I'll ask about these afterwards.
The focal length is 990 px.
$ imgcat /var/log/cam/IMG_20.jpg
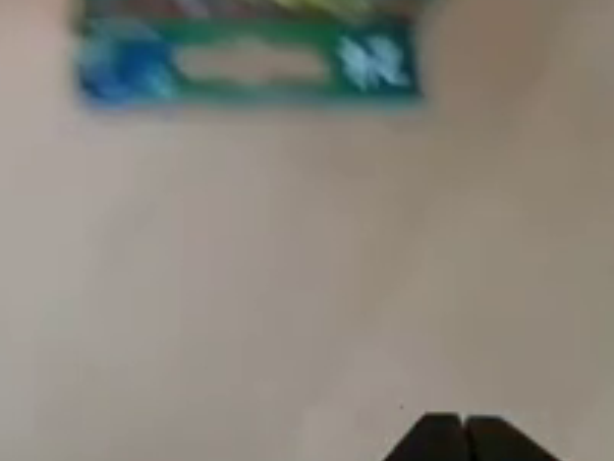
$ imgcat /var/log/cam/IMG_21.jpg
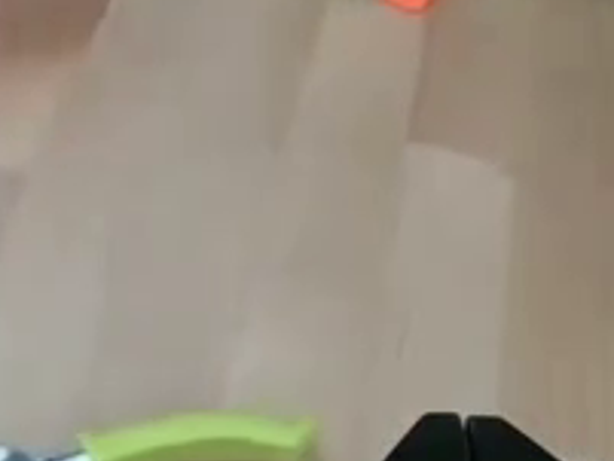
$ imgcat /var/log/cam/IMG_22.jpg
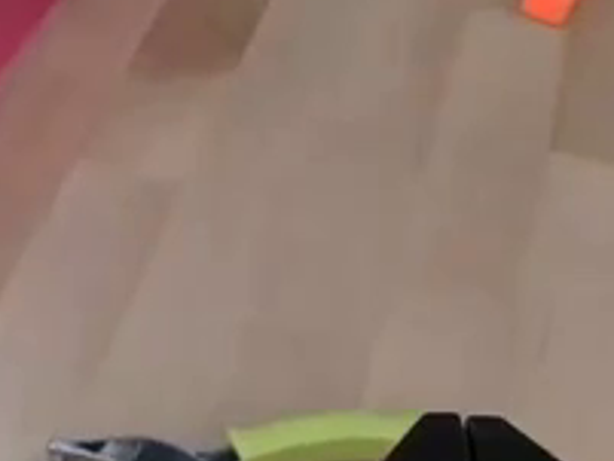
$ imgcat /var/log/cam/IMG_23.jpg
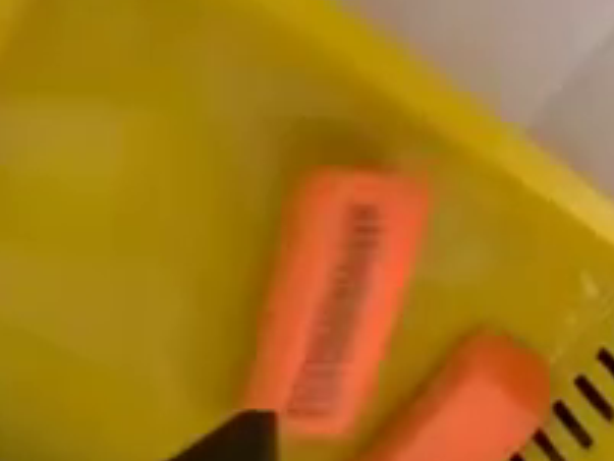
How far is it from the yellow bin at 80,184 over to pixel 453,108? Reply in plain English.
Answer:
In the real scene, the yellow bin at 80,184 and pixel 453,108 are separated by 0.077 m, point to point.
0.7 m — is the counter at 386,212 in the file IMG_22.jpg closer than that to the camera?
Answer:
yes
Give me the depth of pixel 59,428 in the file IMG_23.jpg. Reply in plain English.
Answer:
From the lens, pixel 59,428 in the file IMG_23.jpg is about 0.186 m away.
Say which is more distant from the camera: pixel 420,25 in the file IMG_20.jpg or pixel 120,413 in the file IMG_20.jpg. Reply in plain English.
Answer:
Ranking pixel 420,25 in the file IMG_20.jpg and pixel 120,413 in the file IMG_20.jpg by depth, the farther comes out as pixel 420,25 in the file IMG_20.jpg.
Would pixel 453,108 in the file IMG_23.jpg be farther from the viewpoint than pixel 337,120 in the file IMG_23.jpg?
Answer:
no
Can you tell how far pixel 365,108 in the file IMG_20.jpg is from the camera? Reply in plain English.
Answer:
Judging by eye, pixel 365,108 in the file IMG_20.jpg is 0.209 m from the camera.
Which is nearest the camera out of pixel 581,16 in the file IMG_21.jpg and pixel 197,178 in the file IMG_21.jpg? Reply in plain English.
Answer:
Of the two, pixel 581,16 in the file IMG_21.jpg and pixel 197,178 in the file IMG_21.jpg, the one nearest the camera is pixel 197,178 in the file IMG_21.jpg.
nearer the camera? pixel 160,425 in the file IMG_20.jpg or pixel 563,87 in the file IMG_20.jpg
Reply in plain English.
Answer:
Of pixel 563,87 in the file IMG_20.jpg and pixel 160,425 in the file IMG_20.jpg, the one nearer the lens is pixel 160,425 in the file IMG_20.jpg.
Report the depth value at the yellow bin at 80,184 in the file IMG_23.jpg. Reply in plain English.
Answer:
From the lens, the yellow bin at 80,184 in the file IMG_23.jpg is about 0.167 m away.
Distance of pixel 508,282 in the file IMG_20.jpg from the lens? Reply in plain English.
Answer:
The range from the camera to pixel 508,282 in the file IMG_20.jpg is 0.203 m.
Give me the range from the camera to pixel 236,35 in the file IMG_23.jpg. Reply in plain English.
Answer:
The distance from the camera to pixel 236,35 in the file IMG_23.jpg is 0.161 m.
